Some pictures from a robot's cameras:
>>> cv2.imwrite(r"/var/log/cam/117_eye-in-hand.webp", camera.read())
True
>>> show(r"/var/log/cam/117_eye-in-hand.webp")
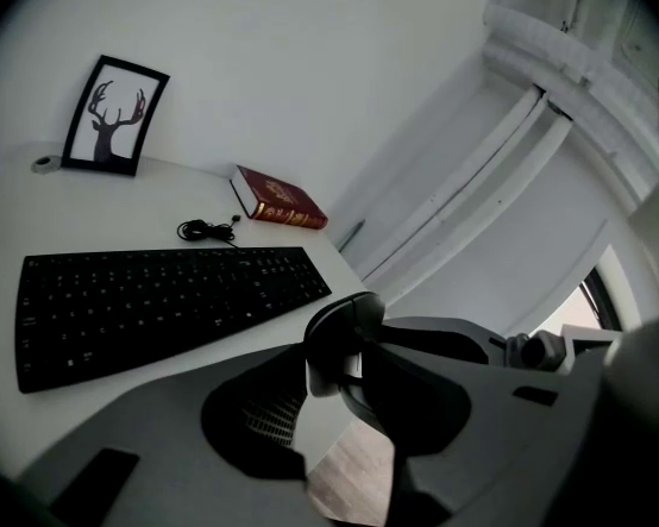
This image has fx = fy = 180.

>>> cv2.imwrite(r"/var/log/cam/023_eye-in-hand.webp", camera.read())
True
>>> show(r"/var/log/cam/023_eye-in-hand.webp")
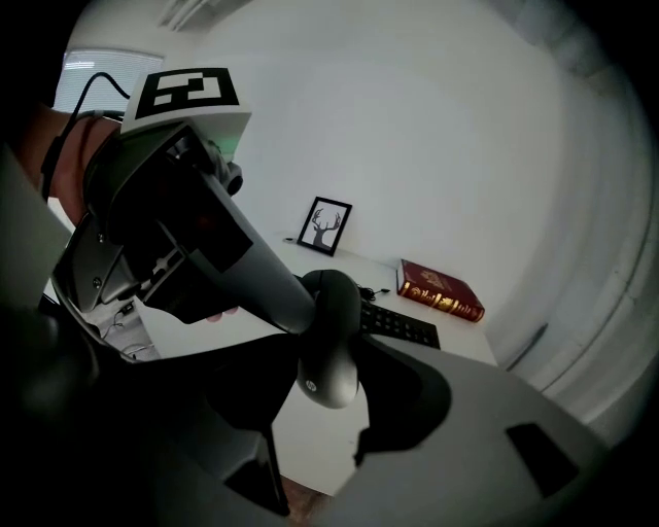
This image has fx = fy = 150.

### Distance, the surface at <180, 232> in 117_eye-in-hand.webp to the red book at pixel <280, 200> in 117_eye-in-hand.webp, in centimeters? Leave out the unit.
25.2

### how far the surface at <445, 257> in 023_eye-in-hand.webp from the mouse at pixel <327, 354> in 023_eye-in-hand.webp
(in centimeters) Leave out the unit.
57.3

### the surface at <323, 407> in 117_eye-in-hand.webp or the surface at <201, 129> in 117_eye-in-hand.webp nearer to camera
surface at <323, 407> in 117_eye-in-hand.webp

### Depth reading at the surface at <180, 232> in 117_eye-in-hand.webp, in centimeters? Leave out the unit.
22.9

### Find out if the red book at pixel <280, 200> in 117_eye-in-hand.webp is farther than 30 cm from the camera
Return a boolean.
true

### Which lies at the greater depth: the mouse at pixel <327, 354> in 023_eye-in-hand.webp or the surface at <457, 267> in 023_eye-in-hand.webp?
surface at <457, 267> in 023_eye-in-hand.webp

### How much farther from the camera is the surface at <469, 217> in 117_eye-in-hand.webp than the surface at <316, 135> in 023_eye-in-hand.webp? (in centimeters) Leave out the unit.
12.1

